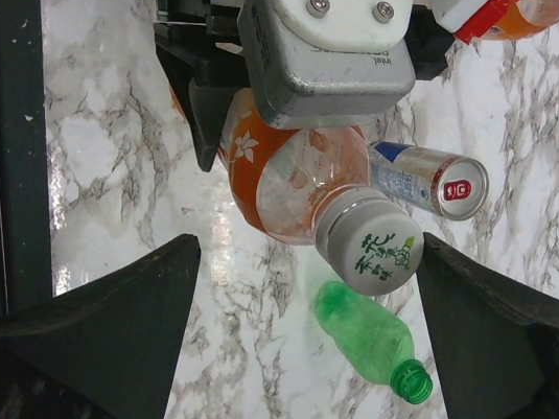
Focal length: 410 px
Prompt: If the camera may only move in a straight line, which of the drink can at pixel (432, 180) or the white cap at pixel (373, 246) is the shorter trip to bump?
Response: the white cap

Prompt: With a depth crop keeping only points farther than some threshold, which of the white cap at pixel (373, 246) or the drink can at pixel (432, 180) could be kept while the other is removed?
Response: the drink can

